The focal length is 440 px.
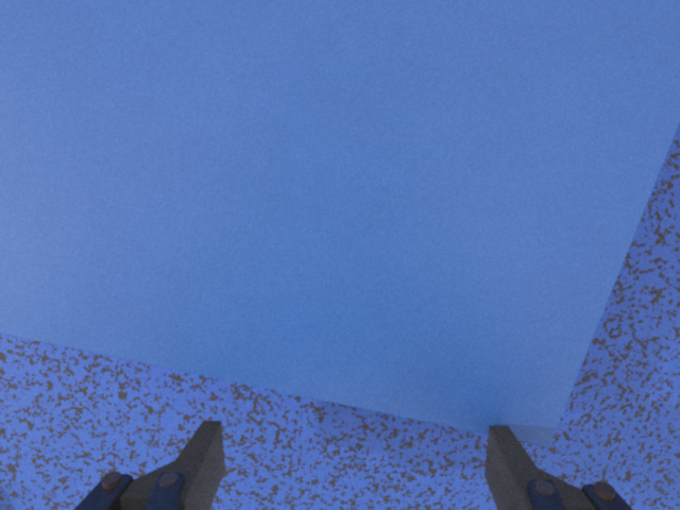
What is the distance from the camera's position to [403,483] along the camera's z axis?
0.174 meters

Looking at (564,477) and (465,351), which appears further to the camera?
(564,477)

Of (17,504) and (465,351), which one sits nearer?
(465,351)

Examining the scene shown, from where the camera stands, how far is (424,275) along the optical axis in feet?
0.425

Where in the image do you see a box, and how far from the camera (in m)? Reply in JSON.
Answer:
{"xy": [334, 190], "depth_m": 0.123}

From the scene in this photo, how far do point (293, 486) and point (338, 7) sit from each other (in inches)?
6.60

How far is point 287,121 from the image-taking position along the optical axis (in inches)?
4.68

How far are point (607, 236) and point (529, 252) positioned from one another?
0.023 m

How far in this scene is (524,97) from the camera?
0.118m

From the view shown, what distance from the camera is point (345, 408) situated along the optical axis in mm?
166

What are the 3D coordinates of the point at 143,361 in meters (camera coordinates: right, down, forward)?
(-0.060, 0.033, 0.135)

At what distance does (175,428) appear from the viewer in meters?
0.167

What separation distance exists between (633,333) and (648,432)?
1.71 inches

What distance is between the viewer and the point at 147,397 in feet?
0.537

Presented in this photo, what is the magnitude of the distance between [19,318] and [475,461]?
0.167m

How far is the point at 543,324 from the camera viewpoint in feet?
0.438

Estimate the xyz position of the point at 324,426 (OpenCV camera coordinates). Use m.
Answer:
(-0.006, 0.066, 0.167)
